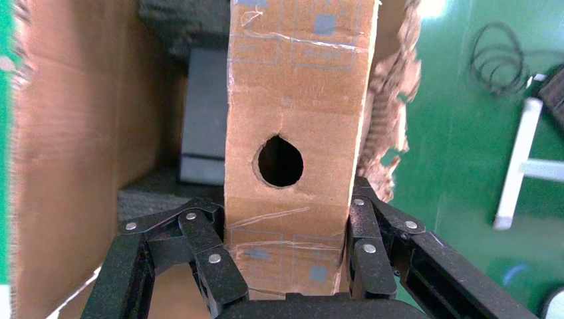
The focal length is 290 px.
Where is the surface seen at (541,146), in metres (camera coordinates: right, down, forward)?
(0.442, -0.028, 0.493)

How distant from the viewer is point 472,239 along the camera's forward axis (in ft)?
1.688

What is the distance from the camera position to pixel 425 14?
0.444m

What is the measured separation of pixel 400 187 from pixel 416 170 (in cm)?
3.9

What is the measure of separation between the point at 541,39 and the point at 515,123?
13.7 centimetres

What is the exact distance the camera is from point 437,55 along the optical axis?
17.93 inches

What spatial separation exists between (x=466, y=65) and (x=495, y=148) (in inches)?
5.93

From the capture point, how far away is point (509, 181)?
1.628 feet

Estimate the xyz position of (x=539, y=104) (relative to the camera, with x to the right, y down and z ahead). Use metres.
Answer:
(0.420, -0.097, 0.472)

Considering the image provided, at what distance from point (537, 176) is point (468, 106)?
7.26 inches

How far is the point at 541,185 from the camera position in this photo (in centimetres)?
50.7

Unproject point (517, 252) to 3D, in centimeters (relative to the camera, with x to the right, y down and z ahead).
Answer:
(42.8, 16.4, 52.7)

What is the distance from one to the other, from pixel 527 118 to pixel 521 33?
0.138 meters

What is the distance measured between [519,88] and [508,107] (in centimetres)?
3.5

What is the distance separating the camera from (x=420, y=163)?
19.00 inches

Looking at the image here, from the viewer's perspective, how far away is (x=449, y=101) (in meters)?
0.469

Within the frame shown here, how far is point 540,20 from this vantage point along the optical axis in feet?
1.519

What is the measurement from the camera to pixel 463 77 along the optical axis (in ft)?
1.526
